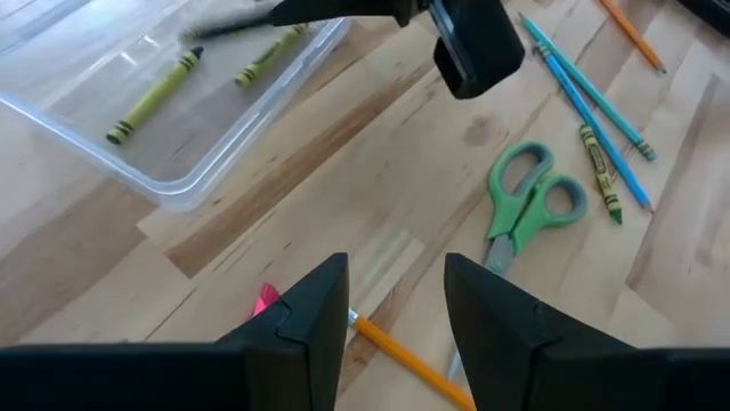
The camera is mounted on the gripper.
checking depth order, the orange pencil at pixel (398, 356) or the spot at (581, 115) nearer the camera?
The orange pencil at pixel (398, 356) is nearer.
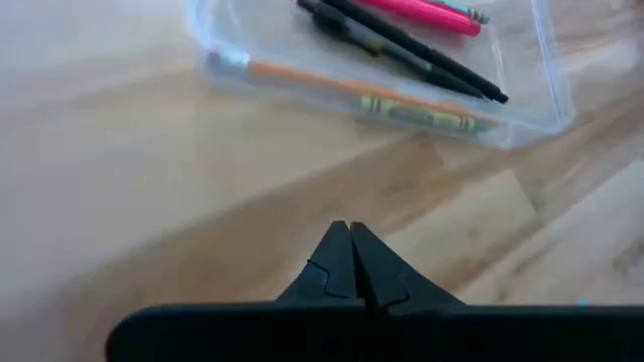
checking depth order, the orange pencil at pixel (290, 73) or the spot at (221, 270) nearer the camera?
The spot at (221, 270) is nearer.
